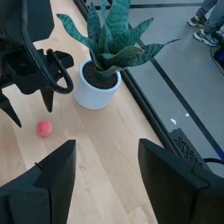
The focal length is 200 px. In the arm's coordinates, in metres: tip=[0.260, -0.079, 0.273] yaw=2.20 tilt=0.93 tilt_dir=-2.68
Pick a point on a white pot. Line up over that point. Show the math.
White pot: pixel (96, 90)
Spot straight below the gripper: (57, 208)
Error right in the picture ≈ 0.054 m
Error up in the picture ≈ 0.212 m
Picture right, in the arm's axes = (cos(yaw), sin(yaw)) = (cos(2.20), sin(2.20)) = (-0.589, 0.808)
Picture up, in the arm's axes = (-sin(yaw), cos(yaw)) = (-0.808, -0.589)
Move = error right × picture right + error up × picture up = 0.054 × (-0.589, 0.808) + 0.212 × (-0.808, -0.589) = (-0.203, -0.081) m
Goal = tip + move = (0.260, -0.079) + (-0.203, -0.081) = (0.057, -0.160) m
Length of the move = √((-0.203)² + (-0.081)²) = 0.219 m
Lined up already (within 0.02 m)? 0.219 ≥ 0.02, so no
